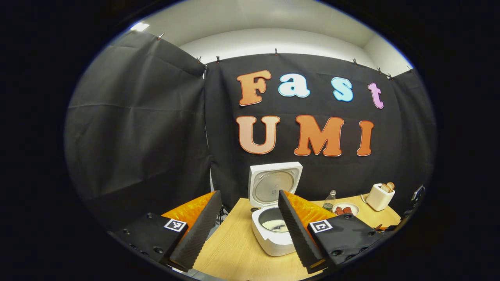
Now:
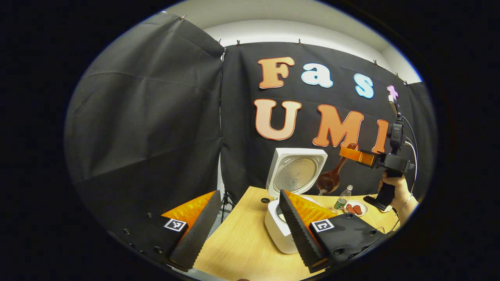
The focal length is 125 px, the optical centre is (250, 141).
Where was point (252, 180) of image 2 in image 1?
[242, 192]
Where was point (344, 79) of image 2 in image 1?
[321, 86]
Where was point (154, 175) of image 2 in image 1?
[152, 193]
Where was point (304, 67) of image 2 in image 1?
[281, 79]
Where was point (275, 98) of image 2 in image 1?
[255, 114]
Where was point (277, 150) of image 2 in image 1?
[251, 167]
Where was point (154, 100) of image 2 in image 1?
[144, 127]
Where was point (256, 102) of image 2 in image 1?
[238, 120]
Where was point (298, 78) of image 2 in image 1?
[275, 91]
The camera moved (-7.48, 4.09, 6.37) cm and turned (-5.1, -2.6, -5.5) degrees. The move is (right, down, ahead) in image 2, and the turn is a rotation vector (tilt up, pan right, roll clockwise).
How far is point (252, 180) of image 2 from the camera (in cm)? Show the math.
Match in image 1: (242, 192)
Lens distortion: too large to triangulate
Estimated depth ≈ 102.9 cm
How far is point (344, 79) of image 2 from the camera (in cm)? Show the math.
Match in image 1: (321, 86)
Lens distortion: too large to triangulate
Estimated depth ≈ 60.9 cm
